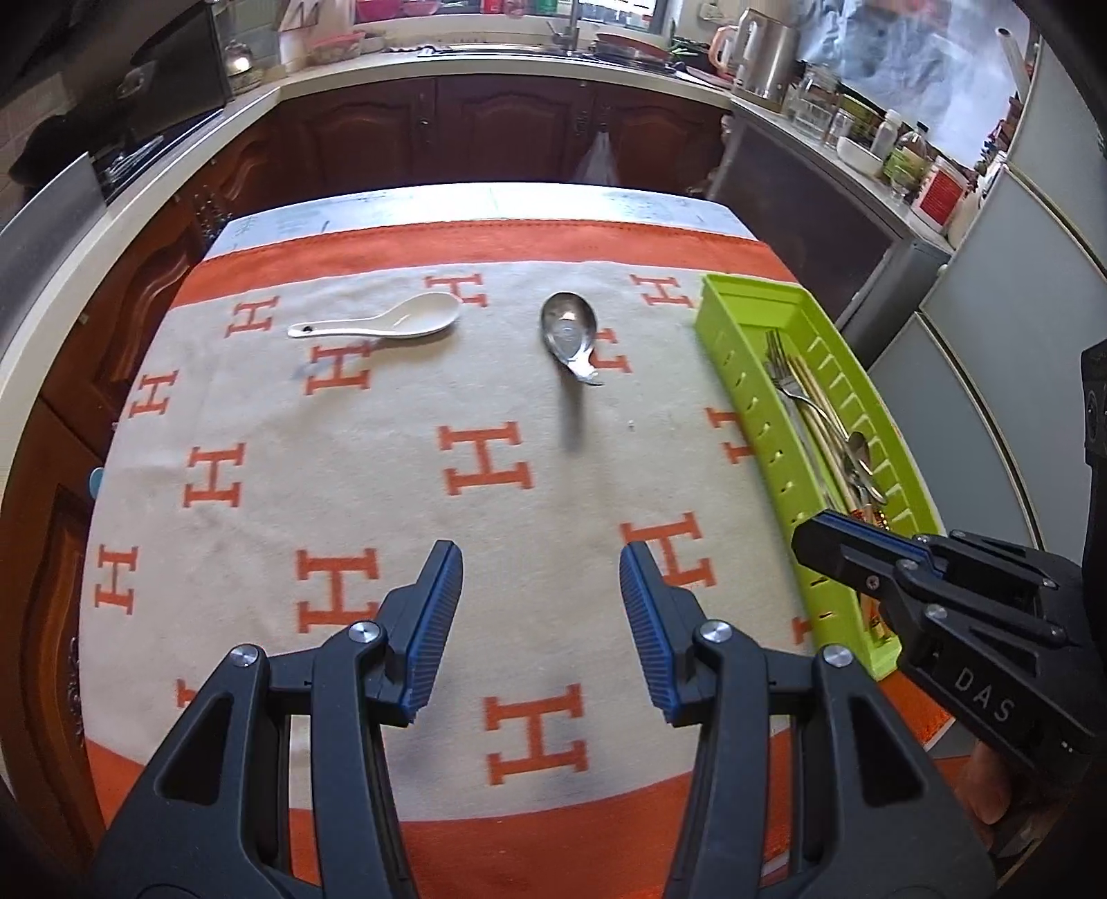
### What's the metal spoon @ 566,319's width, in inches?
Probably around 1.4in.

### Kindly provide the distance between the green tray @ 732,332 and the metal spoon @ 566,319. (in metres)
Somewhere around 0.119m.

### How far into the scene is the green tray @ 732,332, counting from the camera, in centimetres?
It's roughly 26.6cm from the lens.

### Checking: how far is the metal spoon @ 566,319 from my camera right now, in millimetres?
Roughly 303mm.

